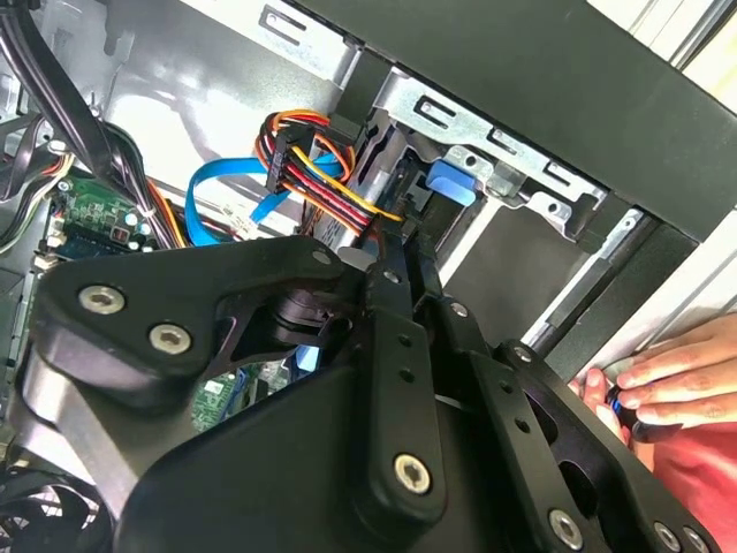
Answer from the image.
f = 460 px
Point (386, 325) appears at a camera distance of 10 centimetres.
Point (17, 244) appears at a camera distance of 31 centimetres.
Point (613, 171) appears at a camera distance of 14 centimetres.
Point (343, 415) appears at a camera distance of 8 centimetres.
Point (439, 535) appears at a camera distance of 7 centimetres.
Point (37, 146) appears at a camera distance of 24 centimetres.
